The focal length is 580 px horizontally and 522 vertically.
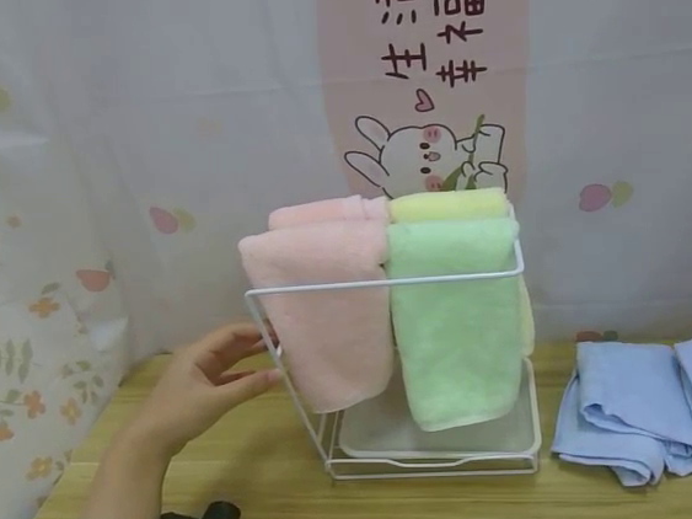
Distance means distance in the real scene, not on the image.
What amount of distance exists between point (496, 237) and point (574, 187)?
17.7 cm

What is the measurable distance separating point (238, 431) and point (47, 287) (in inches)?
9.97

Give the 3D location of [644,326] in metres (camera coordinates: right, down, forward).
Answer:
(0.346, 0.083, 0.629)

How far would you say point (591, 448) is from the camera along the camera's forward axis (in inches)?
19.08

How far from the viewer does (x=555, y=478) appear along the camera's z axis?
0.502 meters

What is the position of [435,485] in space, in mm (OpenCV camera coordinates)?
(84, 238, 521)

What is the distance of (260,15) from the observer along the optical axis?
481mm

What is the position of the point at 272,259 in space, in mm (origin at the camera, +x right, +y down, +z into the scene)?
(-53, 1, 435)

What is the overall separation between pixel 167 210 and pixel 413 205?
28.3 cm

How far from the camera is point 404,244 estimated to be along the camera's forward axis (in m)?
0.413

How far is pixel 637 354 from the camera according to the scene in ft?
1.820

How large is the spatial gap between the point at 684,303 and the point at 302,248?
0.445 metres

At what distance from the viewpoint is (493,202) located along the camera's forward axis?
44.1cm

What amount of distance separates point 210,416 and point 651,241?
0.452 meters

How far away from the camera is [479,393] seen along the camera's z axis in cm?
45.7

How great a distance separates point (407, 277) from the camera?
0.414m

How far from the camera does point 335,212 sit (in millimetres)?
470
